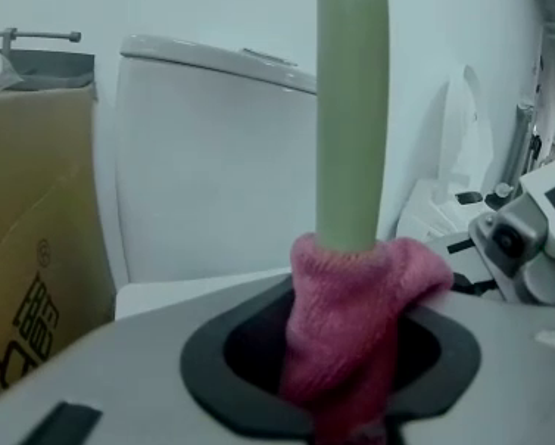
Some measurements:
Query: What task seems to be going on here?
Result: Possibly handling a cloth for cleaning in a bathroom
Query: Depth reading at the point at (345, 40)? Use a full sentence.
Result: The camera's distance to the point at (345, 40) comes out to 0.048 m.
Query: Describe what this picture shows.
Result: A pink cloth is wrapped around the end of a pale green rod above a dark-rimmed opening in a grey surface, with a white toilet tank, a cardboard box and some robotic-looking equipment behind it.
